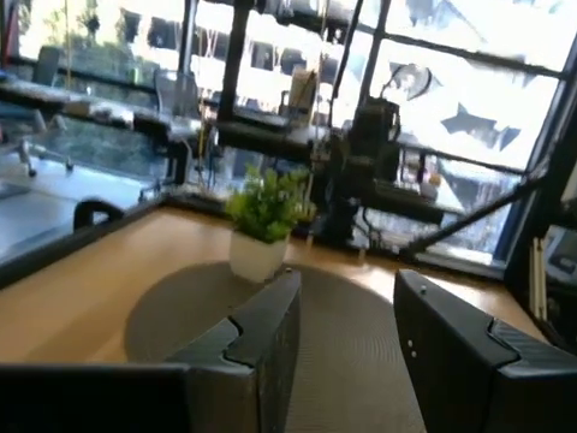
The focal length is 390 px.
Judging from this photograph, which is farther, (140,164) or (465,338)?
(140,164)

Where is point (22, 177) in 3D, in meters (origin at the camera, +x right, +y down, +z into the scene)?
(-2.317, -0.340, 3.546)

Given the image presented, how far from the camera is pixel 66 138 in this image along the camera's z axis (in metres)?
3.749

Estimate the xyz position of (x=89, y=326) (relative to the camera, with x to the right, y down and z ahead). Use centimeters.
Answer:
(-21.3, 11.8, 42.9)

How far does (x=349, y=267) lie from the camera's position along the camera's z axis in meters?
0.717

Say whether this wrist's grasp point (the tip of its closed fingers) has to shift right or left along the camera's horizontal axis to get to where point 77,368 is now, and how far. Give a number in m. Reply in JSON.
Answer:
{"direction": "left", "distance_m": 0.037}

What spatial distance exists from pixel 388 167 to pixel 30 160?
425.3 centimetres

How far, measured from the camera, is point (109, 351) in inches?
15.67

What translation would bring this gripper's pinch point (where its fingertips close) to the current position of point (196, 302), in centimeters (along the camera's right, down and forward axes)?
(-13.6, 9.1, 40.2)

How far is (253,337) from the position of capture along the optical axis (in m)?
0.067

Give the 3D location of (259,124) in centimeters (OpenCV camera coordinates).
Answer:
(-8.8, -28.0, 120.0)

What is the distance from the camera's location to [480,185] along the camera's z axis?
11.145 ft

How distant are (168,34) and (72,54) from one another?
87.6cm

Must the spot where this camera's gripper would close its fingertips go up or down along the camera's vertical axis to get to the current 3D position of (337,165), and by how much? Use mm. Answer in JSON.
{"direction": "up", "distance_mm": 106}

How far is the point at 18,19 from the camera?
135.46 inches

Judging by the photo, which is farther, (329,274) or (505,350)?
(329,274)

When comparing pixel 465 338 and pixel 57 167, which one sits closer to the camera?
pixel 465 338

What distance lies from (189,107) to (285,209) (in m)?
3.025

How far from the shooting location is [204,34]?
129.44 inches

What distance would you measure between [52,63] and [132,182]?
1.173 metres

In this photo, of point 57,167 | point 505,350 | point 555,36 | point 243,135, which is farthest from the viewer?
point 57,167

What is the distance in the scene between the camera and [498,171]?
3333 millimetres

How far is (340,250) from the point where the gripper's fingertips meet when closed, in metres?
0.689

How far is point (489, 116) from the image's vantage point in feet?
10.662

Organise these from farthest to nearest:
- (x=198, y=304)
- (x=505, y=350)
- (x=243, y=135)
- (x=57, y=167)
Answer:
(x=57, y=167), (x=243, y=135), (x=198, y=304), (x=505, y=350)

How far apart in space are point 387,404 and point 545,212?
0.546m

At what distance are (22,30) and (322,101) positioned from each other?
129.26 inches
